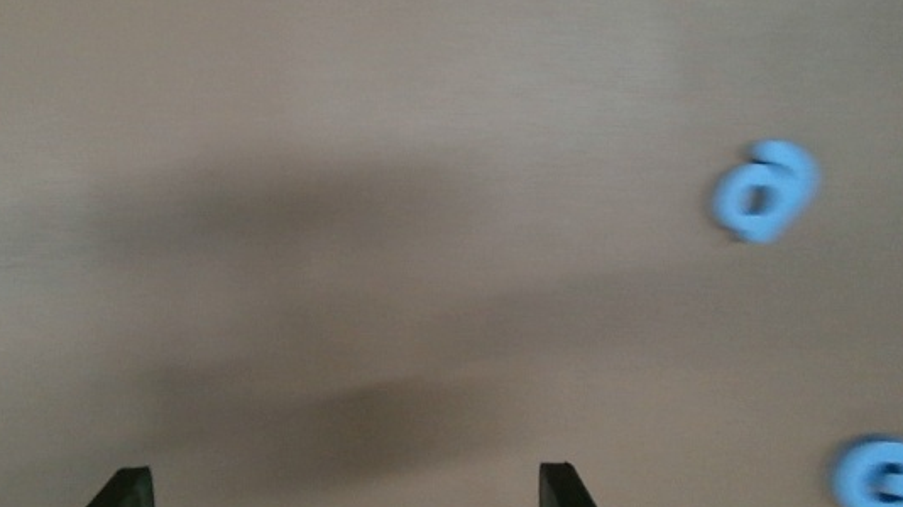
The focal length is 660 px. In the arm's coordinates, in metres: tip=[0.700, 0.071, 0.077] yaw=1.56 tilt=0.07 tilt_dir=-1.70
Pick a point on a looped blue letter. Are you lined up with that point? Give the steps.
Looped blue letter: at (761, 195)
Spot straight below the gripper: (375, 371)
Error right in the picture ≈ 0.138 m
Error up in the picture ≈ 0.065 m
Picture right, in the arm's axes = (cos(yaw), sin(yaw)) = (cos(1.56), sin(1.56)) = (0.011, 1.000)
Picture up, in the arm's axes = (-sin(yaw), cos(yaw)) = (-1.000, 0.011)
Move = error right × picture right + error up × picture up = 0.138 × (0.011, 1.000) + 0.065 × (-1.000, 0.011) = (-0.063, 0.139) m
Goal = tip + move = (0.700, 0.071) + (-0.063, 0.139) = (0.637, 0.210) m
Length of the move = √((-0.063)² + 0.139²) = 0.153 m
Lined up (within 0.02 m)? 0.153 ≥ 0.02, so no
